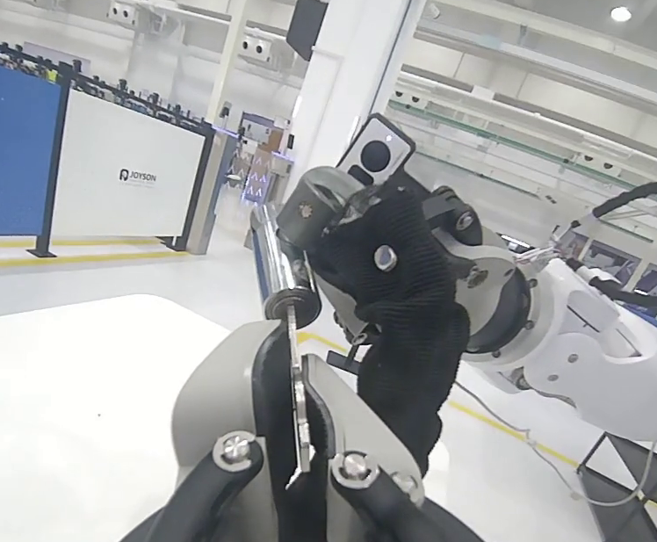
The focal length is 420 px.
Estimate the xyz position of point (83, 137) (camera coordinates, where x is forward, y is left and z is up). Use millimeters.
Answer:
(2749, 1566, 862)

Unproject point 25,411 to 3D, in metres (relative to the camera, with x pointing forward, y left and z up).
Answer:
(0.356, 0.287, -0.128)

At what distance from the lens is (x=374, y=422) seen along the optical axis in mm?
101

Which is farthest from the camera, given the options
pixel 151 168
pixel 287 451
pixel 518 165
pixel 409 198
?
pixel 518 165

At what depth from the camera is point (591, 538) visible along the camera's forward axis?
77.40 inches

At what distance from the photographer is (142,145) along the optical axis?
10.452 ft

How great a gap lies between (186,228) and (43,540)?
3.935 metres

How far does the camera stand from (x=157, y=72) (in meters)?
5.724

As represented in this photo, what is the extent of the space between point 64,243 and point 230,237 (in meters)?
2.082

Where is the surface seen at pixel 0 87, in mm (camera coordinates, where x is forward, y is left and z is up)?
(2211, 1709, 973)

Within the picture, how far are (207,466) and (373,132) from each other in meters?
0.238

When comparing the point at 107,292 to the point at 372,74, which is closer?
the point at 107,292

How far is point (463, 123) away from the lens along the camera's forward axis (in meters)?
5.907

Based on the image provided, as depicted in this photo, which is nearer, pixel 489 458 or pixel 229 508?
pixel 229 508

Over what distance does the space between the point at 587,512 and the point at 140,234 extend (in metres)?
3.703

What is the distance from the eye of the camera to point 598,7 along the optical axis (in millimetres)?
4833

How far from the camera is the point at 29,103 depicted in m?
2.373

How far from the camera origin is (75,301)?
7.464ft

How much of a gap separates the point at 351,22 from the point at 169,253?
2.879 meters

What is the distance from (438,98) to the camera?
5.939m

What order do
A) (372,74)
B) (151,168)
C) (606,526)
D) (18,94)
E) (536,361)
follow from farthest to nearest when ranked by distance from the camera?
(372,74), (151,168), (18,94), (606,526), (536,361)

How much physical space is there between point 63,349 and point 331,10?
4927 millimetres

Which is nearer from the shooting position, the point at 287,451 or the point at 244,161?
the point at 287,451
